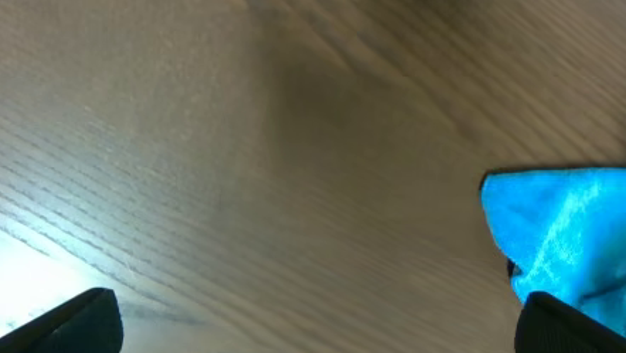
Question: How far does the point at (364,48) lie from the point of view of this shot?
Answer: 298 mm

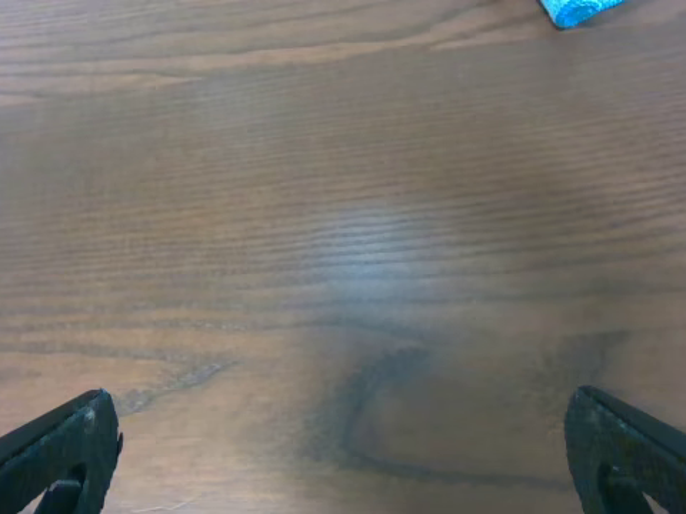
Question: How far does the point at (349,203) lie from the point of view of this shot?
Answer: 226 mm

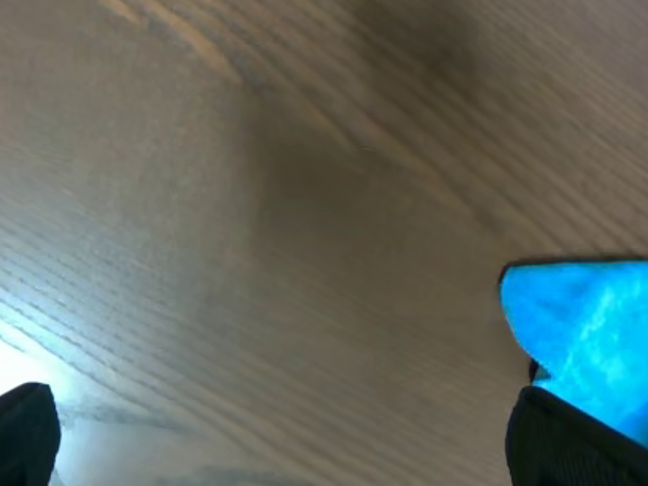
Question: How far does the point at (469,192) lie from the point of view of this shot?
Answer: 324 mm

